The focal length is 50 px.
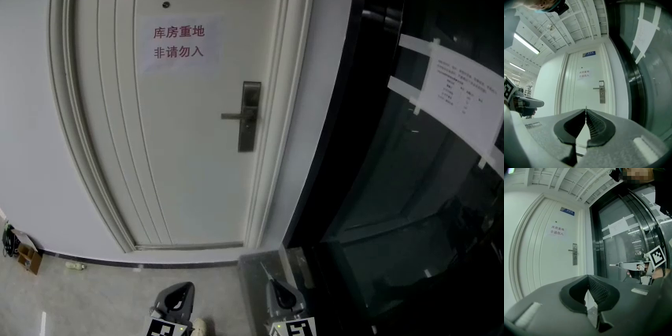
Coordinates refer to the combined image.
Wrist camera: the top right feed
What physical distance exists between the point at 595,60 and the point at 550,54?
2197 mm

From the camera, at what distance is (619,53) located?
70.4 cm

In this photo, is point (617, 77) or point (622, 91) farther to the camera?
point (617, 77)

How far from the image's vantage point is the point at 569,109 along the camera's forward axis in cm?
78.1

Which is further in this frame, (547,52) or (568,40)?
(547,52)

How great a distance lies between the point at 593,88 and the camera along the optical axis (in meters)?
0.703

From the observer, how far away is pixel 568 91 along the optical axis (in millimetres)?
882

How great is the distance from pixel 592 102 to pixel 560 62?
1.257 metres

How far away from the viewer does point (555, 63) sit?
1231mm

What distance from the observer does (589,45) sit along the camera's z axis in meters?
1.050

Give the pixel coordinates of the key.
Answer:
(586,107)

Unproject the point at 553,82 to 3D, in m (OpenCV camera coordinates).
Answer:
(-0.817, -0.027, 1.018)

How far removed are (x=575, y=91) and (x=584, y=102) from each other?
242mm

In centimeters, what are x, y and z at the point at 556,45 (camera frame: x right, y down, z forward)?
(-118.7, -147.8, 139.2)

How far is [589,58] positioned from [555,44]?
1.625 meters

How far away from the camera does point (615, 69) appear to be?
2.344 ft

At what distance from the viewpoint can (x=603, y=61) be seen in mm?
805

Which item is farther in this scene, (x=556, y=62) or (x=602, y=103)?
(x=556, y=62)
